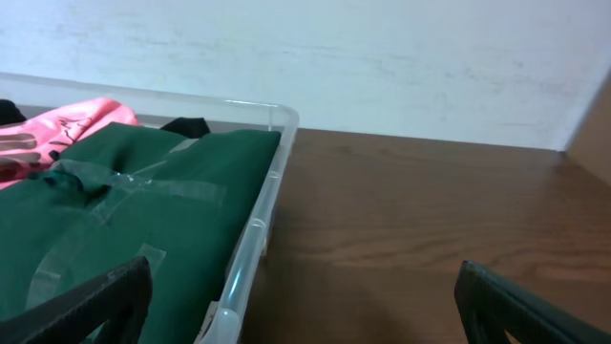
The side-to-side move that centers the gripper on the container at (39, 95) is 29.0 centimeters left.
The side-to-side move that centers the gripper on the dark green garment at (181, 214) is 6.7 centimeters left.
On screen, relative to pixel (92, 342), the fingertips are higher.
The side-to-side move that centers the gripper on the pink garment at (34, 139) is 19.7 centimeters left.
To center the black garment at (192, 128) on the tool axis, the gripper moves 11.9 centimeters left and 2.4 centimeters down.
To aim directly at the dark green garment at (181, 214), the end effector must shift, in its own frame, down.
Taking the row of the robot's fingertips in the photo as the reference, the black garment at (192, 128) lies above it.
